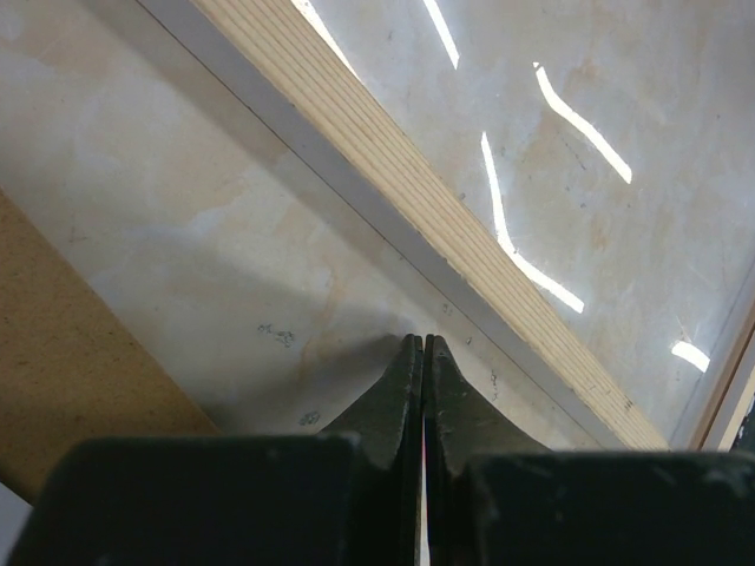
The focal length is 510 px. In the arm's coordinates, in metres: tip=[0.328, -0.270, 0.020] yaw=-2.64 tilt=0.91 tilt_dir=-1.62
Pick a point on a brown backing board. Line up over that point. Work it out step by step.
Brown backing board: at (39, 380)
Going straight down, the gripper lands at: (416, 346)
Offset right in the picture ≈ -0.091 m
Offset up in the picture ≈ 0.007 m (measured parallel to the ground, though from here the point appears below the landing spot)
Picture right, in the arm's axes = (cos(yaw), sin(yaw)) = (cos(-2.64), sin(-2.64)) = (-0.877, -0.481)
Picture up, in the arm's axes = (-sin(yaw), cos(yaw)) = (0.481, -0.877)
Move = offset right * picture right + offset up * picture up = -0.091 * (-0.877, -0.481) + 0.007 * (0.481, -0.877) = (0.083, 0.038) m
Target = tip + move = (0.328, -0.270) + (0.083, 0.038) = (0.411, -0.232) m
Length of the move = sqrt(0.083^2 + 0.038^2) = 0.091 m
Lined up to begin with (within 0.02 m)? 0.091 >= 0.02, so no
